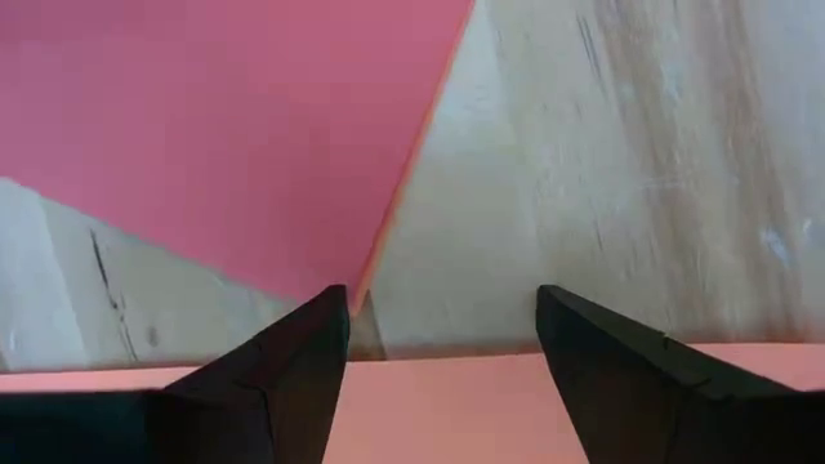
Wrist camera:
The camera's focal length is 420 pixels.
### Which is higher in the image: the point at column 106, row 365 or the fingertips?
the fingertips

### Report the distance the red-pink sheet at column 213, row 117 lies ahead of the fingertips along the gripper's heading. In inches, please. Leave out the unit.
0.6

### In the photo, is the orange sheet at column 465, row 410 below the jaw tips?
yes

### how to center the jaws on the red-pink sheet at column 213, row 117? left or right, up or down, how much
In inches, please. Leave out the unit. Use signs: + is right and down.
(-2.4, -1.8)

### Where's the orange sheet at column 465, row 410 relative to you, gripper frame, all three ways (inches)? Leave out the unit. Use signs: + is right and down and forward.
(+0.1, +1.0, -0.4)

